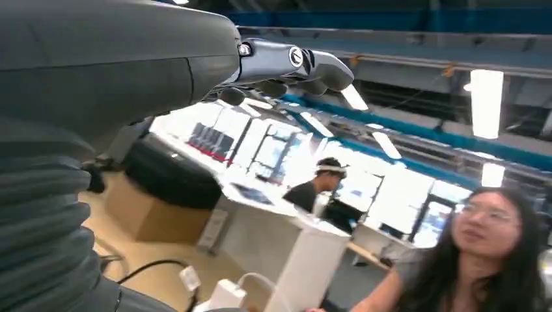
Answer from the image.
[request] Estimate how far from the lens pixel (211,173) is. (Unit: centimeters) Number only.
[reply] 85.7
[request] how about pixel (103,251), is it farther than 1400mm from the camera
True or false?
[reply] False
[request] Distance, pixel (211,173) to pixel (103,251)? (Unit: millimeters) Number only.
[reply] 342
